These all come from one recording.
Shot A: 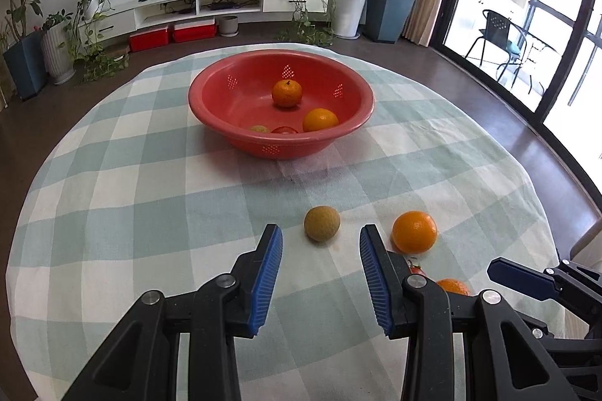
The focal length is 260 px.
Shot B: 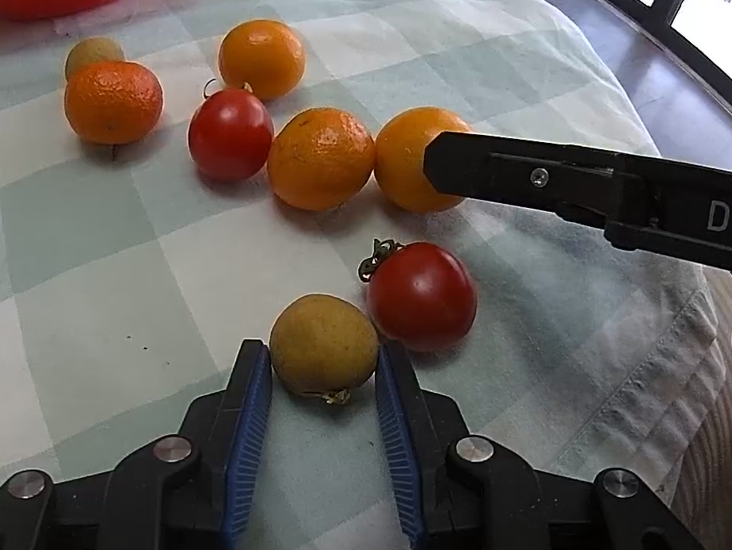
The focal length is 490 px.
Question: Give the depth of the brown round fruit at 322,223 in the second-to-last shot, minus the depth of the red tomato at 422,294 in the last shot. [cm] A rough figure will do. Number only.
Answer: 6

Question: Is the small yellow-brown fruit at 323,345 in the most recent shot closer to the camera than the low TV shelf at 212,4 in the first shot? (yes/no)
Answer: Yes

